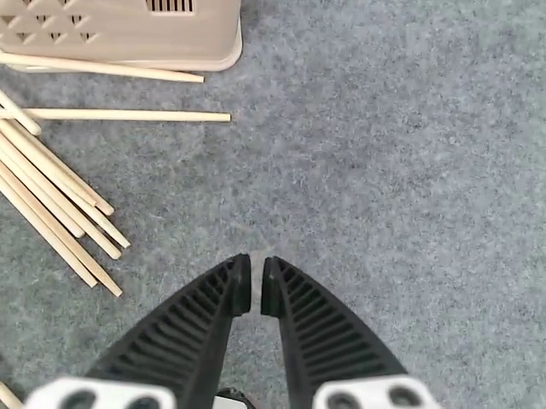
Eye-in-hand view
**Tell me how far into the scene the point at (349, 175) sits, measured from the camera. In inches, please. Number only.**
10.0

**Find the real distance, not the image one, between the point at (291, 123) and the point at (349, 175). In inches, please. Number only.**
2.0

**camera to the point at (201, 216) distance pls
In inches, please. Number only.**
9.3

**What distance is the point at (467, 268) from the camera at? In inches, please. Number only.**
10.1

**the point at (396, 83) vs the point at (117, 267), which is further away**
point at (396, 83)

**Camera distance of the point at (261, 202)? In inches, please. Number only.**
9.5

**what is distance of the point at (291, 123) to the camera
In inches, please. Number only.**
9.9

